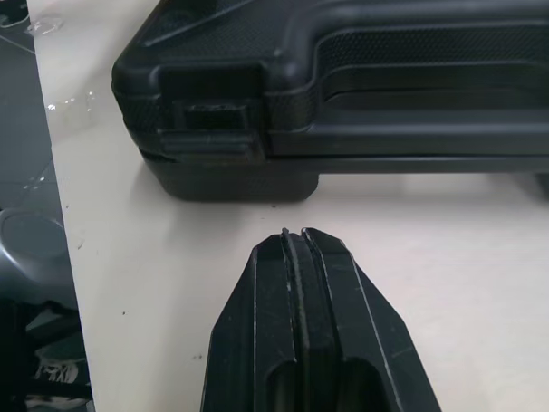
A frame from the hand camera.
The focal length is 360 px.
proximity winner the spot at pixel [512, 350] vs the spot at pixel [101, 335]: spot at pixel [512, 350]
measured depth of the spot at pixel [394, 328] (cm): 6
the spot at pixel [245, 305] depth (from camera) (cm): 7
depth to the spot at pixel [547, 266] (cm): 12
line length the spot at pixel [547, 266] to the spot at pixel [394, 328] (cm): 10
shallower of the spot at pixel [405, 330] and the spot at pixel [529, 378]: spot at pixel [405, 330]
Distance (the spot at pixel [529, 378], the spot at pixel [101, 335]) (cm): 14
